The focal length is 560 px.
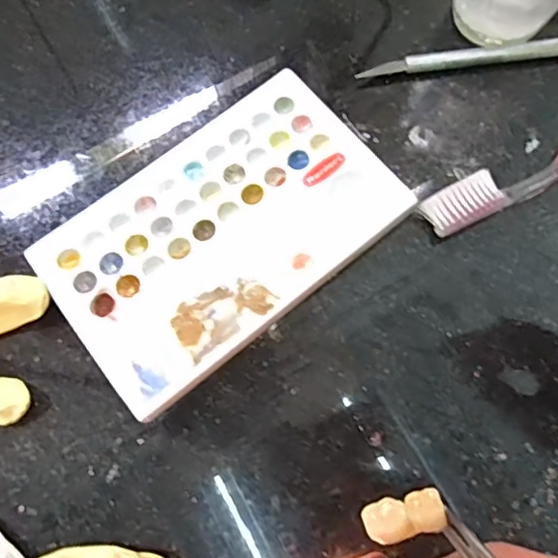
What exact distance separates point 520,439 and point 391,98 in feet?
0.559

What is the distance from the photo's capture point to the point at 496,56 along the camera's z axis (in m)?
0.282

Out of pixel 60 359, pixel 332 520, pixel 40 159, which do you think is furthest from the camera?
pixel 40 159

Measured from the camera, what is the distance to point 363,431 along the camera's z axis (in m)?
0.233

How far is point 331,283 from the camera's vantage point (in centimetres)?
25.2

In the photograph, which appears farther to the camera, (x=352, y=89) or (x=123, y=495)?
(x=352, y=89)

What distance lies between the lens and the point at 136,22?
30.0 centimetres

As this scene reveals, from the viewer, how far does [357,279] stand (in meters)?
0.253

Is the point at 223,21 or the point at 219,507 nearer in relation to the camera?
the point at 219,507

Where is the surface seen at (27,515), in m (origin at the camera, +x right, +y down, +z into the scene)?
(-0.101, 0.096, 0.226)

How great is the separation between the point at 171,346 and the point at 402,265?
0.357 ft

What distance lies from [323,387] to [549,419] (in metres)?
0.094

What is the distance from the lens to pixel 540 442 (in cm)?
22.9

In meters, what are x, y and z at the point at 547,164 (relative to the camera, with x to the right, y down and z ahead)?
(0.128, -0.054, 0.266)

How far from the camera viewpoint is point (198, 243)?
0.821 ft

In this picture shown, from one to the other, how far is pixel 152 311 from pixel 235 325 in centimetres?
3.6

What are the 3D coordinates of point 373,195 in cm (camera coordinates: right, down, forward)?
(4.3, -3.8, 25.5)

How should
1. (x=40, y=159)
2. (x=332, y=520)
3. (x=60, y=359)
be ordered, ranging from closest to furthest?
1. (x=332, y=520)
2. (x=60, y=359)
3. (x=40, y=159)

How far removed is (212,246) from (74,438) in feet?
0.327

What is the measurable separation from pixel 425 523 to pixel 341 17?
0.258m

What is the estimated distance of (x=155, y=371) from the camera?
231 millimetres

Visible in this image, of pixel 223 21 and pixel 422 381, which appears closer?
pixel 422 381

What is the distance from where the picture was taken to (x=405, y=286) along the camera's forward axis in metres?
0.252
